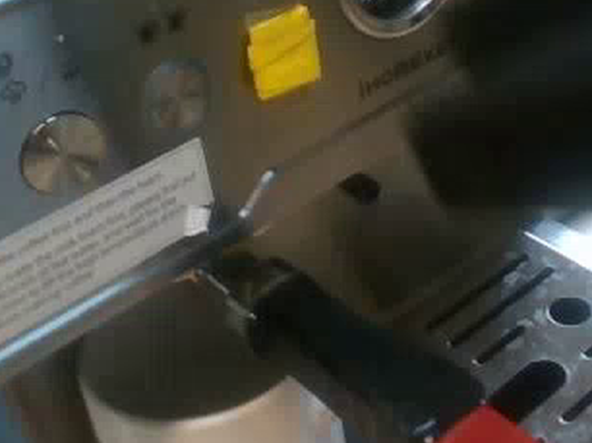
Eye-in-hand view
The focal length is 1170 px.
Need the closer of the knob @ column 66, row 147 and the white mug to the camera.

The knob is in front.

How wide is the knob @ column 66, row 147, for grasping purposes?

I'd put it at 1.9 cm.

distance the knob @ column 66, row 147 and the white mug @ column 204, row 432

It's about 13.3 cm.

